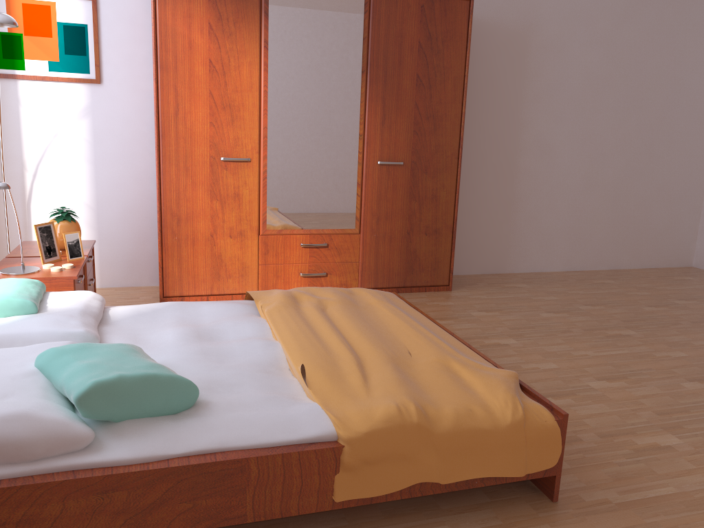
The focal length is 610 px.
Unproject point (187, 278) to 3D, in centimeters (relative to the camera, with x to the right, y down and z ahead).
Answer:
(-103, 9, 382)

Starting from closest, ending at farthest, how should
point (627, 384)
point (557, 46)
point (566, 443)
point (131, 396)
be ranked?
point (131, 396) → point (566, 443) → point (627, 384) → point (557, 46)

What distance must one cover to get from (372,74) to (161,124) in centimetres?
135

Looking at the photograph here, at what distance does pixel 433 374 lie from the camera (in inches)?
79.4

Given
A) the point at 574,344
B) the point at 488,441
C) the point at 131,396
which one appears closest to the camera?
the point at 131,396

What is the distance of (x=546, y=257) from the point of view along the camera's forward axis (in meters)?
5.15

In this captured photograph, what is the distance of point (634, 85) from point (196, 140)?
363cm

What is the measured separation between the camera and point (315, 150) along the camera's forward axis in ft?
12.8

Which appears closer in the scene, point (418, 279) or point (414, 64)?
point (414, 64)

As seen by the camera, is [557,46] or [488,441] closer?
[488,441]

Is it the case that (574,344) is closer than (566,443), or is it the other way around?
(566,443)

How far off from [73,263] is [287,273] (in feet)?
4.68

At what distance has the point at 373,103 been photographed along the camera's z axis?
3.94 metres

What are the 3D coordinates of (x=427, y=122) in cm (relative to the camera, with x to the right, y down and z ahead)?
(50, -95, 408)

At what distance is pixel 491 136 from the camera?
15.6 feet

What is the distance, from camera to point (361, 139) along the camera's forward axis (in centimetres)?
397

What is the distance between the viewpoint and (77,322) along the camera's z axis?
7.17ft

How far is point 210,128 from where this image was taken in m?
3.67

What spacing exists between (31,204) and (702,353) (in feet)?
13.4

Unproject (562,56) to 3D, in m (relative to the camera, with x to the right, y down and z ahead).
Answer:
(1.66, -1.63, 4.79)

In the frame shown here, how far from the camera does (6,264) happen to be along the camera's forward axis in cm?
285

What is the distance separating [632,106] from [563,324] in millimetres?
2412

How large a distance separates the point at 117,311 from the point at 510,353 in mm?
1937
